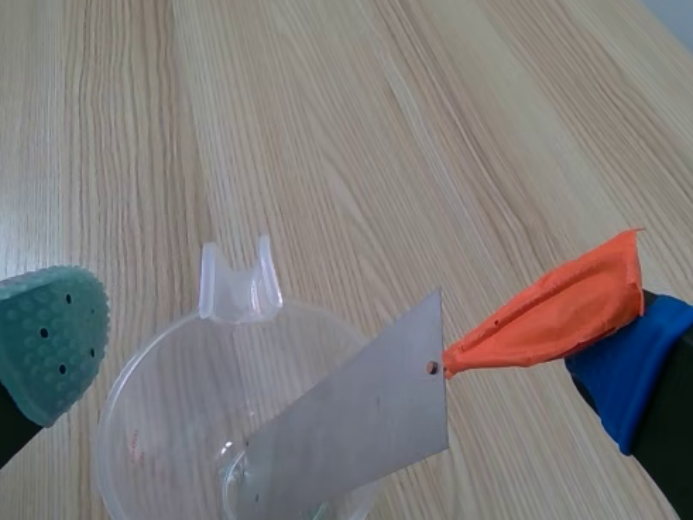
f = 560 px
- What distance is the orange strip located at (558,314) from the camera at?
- 90 millimeters.
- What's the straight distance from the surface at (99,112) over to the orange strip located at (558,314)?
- 370 millimeters.
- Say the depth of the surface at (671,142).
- 378 millimeters.
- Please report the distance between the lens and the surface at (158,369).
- 196 millimeters.
